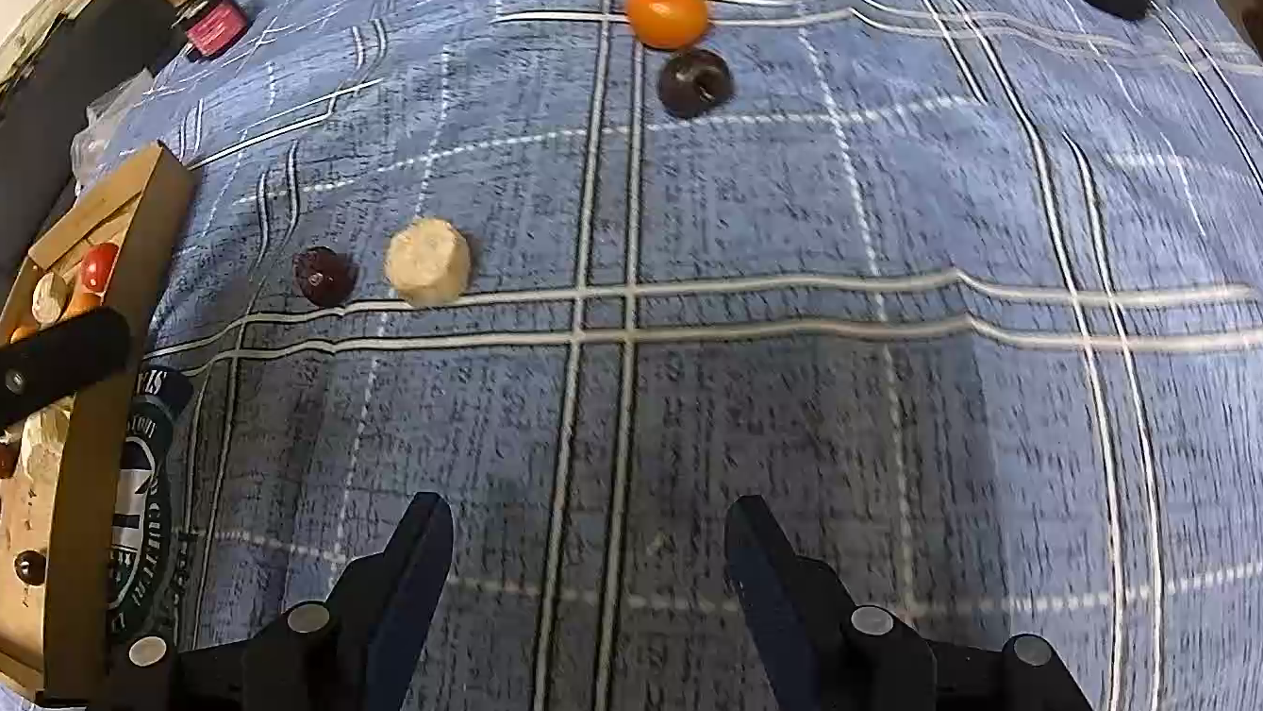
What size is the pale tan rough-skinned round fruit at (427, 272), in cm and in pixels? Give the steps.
True span ≈ 2.9 cm
Edges: (427, 218), (427, 306)
Span in the image = 306 - 218 = 88 px
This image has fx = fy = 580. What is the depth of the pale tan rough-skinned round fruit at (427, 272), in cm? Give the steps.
Depth = focal length * true span / span in the image = 580 * 2.9 / 88 = 19.1 cm
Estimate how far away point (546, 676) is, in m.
0.127
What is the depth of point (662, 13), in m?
0.199
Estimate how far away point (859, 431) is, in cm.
13.2
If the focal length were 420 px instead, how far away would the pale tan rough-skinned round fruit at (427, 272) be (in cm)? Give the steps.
Depth = focal length * true span / span in the image = 420 * 2.9 / 88 = 13.8 cm
